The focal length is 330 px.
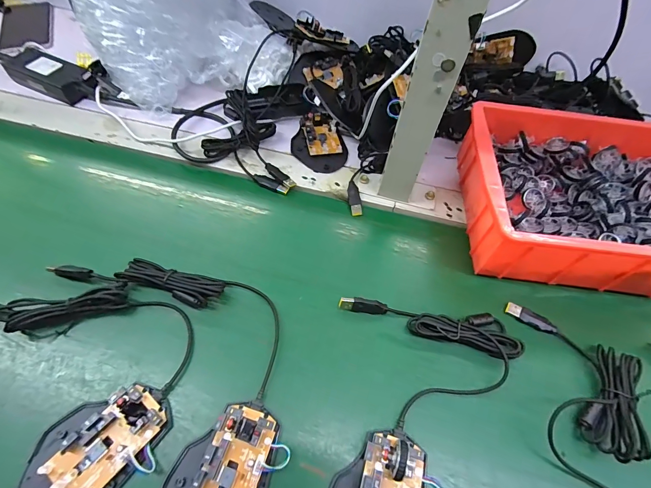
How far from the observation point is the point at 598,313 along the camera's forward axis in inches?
13.93

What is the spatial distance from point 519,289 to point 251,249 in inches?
11.47

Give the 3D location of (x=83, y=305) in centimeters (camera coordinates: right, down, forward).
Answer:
(-22.4, 5.7, 30.9)

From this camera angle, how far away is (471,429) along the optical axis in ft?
0.94

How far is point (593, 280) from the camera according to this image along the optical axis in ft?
1.14

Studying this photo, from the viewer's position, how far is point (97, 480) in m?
0.25

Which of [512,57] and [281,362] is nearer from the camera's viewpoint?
[281,362]

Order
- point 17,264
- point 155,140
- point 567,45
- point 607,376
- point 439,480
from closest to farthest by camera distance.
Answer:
point 439,480 < point 607,376 < point 17,264 < point 155,140 < point 567,45

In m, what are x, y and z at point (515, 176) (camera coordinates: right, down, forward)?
(0.235, -0.083, 0.415)

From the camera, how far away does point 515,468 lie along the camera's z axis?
271mm

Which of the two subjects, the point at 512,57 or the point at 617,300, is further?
the point at 512,57

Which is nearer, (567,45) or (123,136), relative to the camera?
(123,136)

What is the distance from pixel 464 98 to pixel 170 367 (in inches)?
19.37

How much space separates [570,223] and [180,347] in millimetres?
442

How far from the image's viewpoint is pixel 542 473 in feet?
0.89

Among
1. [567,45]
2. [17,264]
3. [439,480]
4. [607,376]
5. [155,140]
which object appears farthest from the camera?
[567,45]

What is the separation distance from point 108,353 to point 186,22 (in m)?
0.40

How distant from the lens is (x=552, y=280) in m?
0.35

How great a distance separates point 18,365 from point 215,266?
18.3 centimetres

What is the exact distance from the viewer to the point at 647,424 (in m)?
0.30

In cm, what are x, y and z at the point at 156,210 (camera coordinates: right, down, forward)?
(-19.8, -3.9, 39.2)

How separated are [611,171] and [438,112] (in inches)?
10.36

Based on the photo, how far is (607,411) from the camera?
28.7cm
